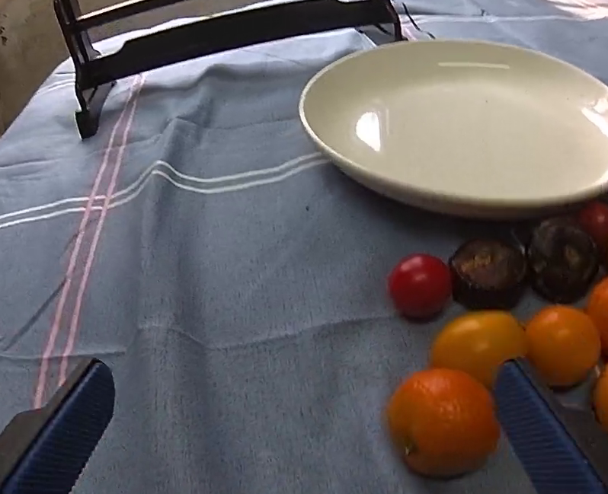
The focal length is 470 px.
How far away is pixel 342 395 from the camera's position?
0.193m

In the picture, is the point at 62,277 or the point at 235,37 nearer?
the point at 62,277

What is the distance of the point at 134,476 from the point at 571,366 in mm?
185

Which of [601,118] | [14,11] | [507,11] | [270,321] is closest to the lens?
[270,321]

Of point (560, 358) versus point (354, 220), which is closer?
point (560, 358)

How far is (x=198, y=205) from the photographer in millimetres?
306

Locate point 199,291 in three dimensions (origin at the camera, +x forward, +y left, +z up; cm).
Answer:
(24.6, 5.6, -2.4)

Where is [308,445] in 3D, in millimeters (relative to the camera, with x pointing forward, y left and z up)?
(177, -2, -80)

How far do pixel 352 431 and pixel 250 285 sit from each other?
101mm

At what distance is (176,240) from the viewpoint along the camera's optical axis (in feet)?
0.891

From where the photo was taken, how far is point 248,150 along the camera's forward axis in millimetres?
357

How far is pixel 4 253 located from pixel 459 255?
11.91 inches

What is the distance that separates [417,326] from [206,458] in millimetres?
114

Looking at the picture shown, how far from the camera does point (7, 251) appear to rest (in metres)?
0.294

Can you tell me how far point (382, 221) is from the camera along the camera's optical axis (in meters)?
0.268

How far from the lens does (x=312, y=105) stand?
33.6 centimetres

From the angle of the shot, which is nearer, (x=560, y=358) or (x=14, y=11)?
(x=560, y=358)

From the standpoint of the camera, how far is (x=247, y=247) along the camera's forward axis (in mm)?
271

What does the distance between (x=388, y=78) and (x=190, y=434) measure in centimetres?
33.1

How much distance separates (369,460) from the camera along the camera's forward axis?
0.553 ft

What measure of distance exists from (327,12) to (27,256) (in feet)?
1.280

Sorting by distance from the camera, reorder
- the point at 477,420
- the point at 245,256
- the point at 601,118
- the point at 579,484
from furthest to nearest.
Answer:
the point at 601,118 → the point at 245,256 → the point at 477,420 → the point at 579,484

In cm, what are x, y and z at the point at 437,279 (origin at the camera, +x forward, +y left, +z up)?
(21.3, -6.2, -1.5)
